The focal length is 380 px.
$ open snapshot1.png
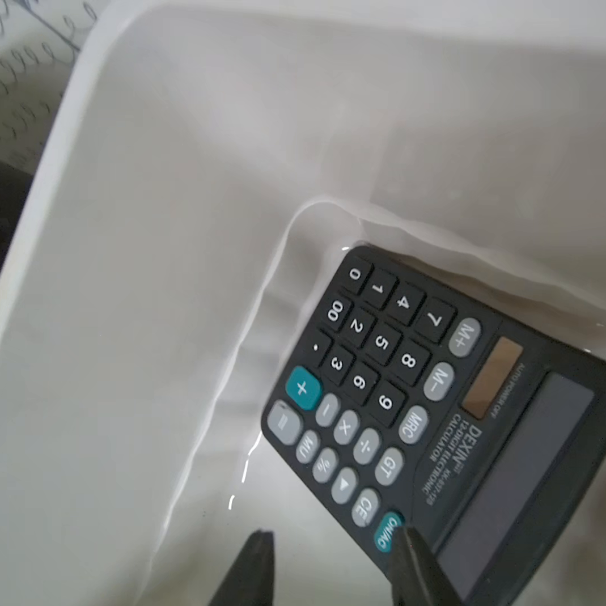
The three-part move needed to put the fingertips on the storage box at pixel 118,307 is 7.5 centimeters left, 3.5 centimeters up and 6.1 centimeters forward.
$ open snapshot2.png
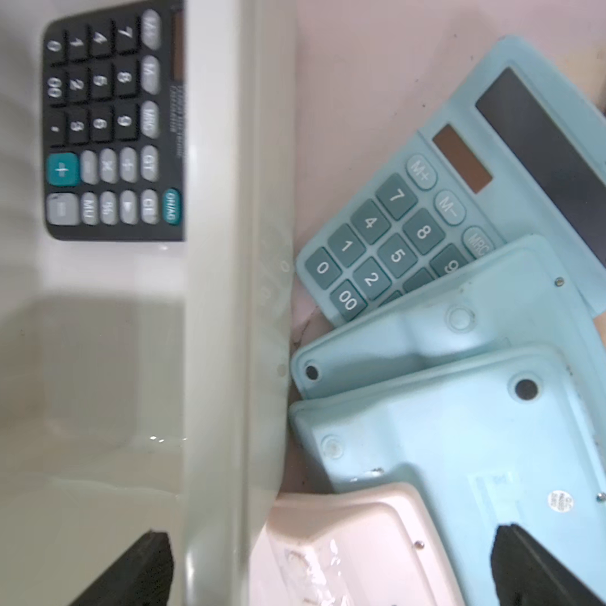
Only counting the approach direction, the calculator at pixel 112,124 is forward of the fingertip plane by 17.5 centimeters.
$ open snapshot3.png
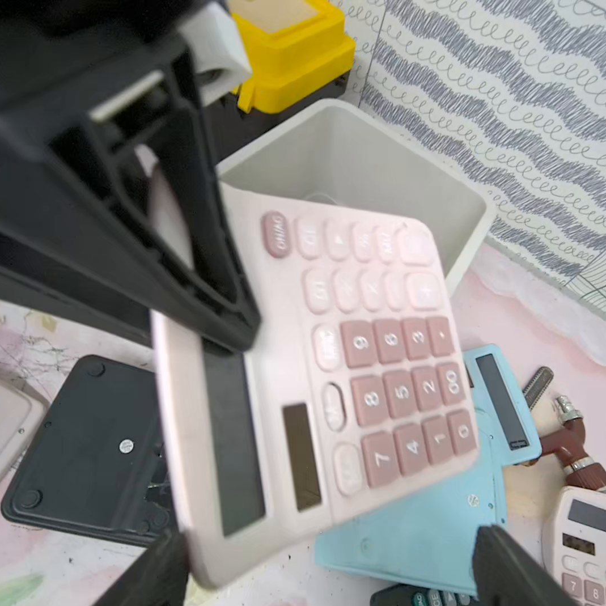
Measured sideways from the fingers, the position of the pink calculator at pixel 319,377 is 0.4 centimeters left.
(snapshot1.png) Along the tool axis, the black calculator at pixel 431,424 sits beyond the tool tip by 6.3 centimeters.
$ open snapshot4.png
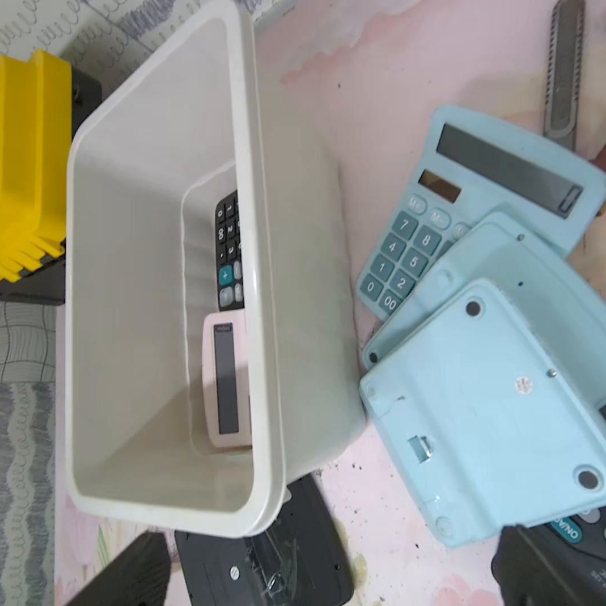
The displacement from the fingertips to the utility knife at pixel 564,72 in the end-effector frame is 14.9 centimeters right, 11.8 centimeters up and 22.7 centimeters forward.
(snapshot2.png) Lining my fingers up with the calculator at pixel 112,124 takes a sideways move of 12.2 centimeters left.
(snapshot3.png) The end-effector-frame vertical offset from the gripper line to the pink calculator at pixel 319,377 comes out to 1.2 centimeters up.
